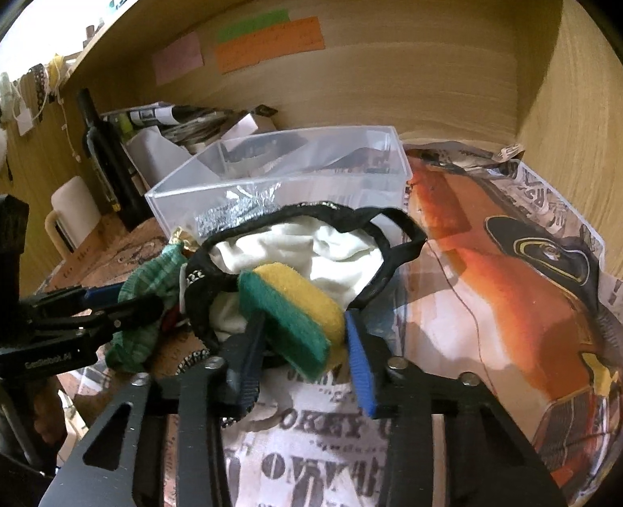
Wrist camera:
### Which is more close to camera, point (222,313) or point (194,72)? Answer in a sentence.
Point (222,313) is closer to the camera.

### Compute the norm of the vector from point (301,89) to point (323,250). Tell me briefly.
Just about 33.7 centimetres.

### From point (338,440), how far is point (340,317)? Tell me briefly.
roughly 6.2 centimetres

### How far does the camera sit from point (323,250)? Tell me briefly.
Close to 16.1 centimetres.

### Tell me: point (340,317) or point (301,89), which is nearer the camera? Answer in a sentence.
I'd say point (340,317).

